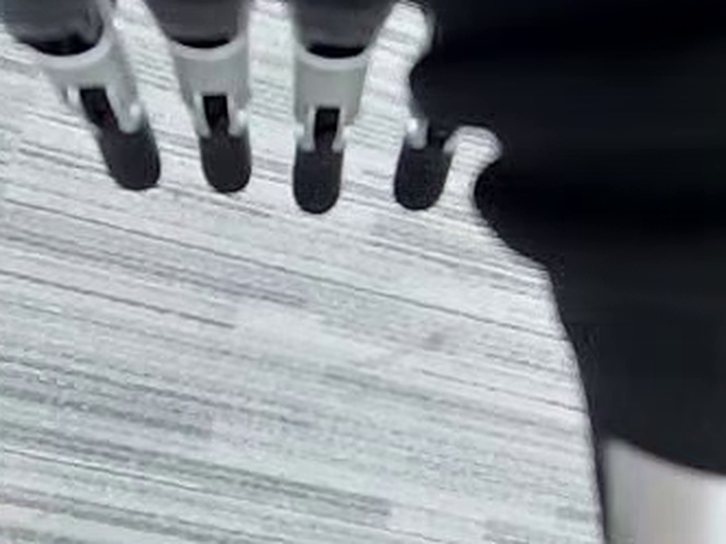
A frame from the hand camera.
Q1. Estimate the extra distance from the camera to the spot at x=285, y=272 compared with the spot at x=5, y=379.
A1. About 7.9 cm

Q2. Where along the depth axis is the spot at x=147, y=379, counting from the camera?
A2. About 53.6 cm

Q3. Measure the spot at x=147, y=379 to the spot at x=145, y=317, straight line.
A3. About 5.2 cm

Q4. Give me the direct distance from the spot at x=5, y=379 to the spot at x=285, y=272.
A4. About 24.9 cm

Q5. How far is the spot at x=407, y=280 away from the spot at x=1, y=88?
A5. About 39.8 cm

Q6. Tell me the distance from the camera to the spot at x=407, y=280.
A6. About 61.3 cm

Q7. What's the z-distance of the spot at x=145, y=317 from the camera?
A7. About 54.7 cm

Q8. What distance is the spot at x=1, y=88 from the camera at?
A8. About 56.1 cm

